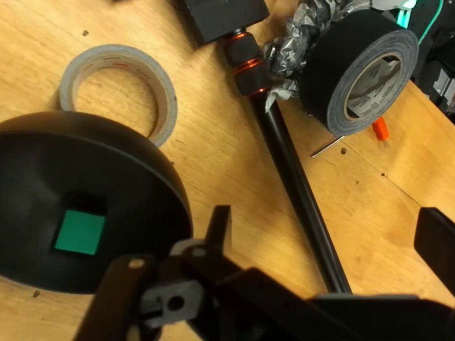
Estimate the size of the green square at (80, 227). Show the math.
Physical size ≈ 3.4 cm
Opposite edges: (75, 252), (84, 212)
Size in the image = sqrt((84 - 75)^2 + (252 - 212)^2) = 41 px
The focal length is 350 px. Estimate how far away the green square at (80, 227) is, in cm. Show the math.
Distance from the camera = focal length * physical size / size in the image = 350 * 3.4 / 41 = 29.0 cm
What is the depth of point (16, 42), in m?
0.297
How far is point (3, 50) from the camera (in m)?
0.293
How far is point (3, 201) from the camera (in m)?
0.276
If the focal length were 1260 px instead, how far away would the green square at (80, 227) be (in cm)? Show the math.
Distance from the camera = focal length * physical size / size in the image = 1260 * 3.4 / 41 = 104.5 cm
